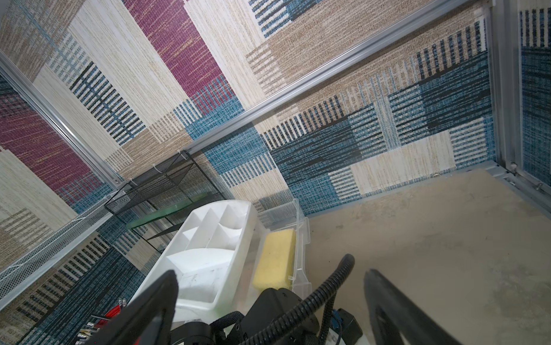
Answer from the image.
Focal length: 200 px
Query: Now determine: the point at (x=169, y=141) or the point at (x=146, y=58), which is farther from the camera? Answer in a sentence.
Result: The point at (x=169, y=141), it's more distant.
Query: Range to the point at (x=490, y=121)? Tell me briefly.
Result: Estimated at 19.8 in.
Query: Camera-wise, the point at (x=76, y=299) or the point at (x=155, y=306), which is closer? Answer in a sentence.
Result: The point at (x=155, y=306) is closer to the camera.
Query: Estimate the camera's range to the point at (x=301, y=272). Answer in a sentence.
Result: It's 13.8 in away.
Query: How far does the point at (x=49, y=256) lie from the point of view of this shot? Tell me briefly.
Result: About 22.8 in.
